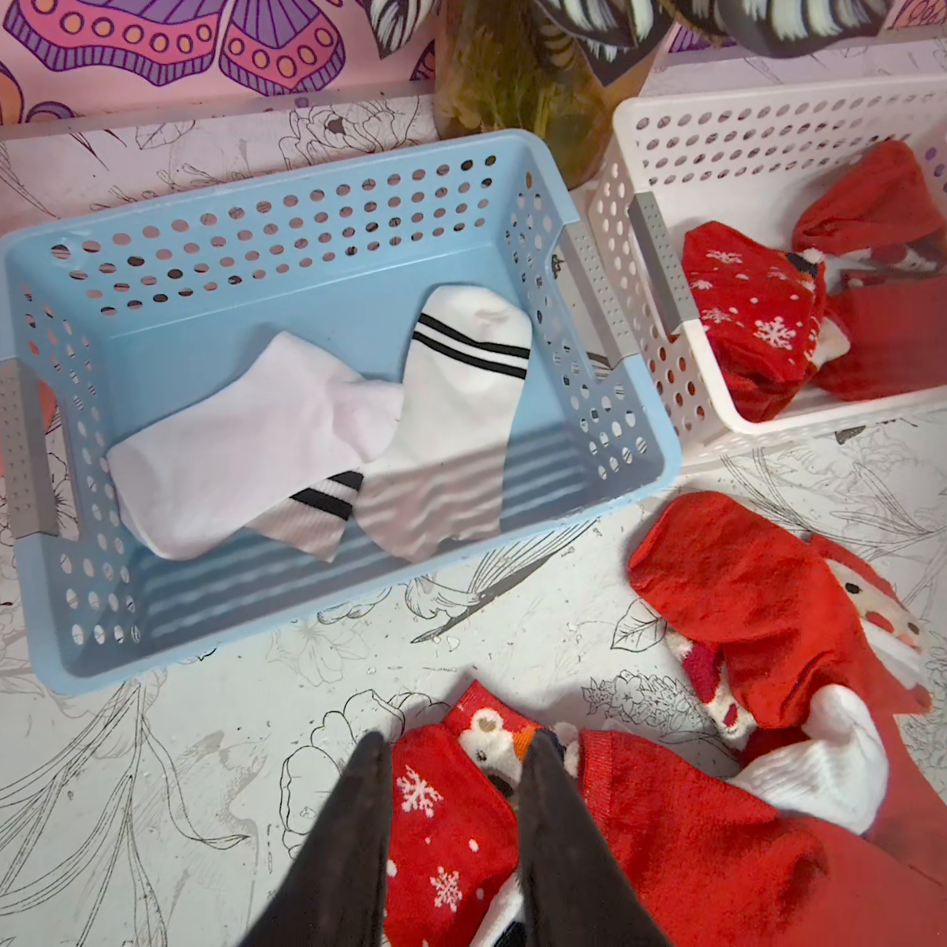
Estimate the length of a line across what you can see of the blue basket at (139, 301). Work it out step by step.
Real size ≈ 29.4 cm
Edge pixels: (6, 477), (557, 286)
Size in the image = √((557 - 6)² + (477 - 286)²) = 583 px
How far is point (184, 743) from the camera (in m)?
0.278
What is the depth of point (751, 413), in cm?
31.8
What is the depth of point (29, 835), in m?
0.259
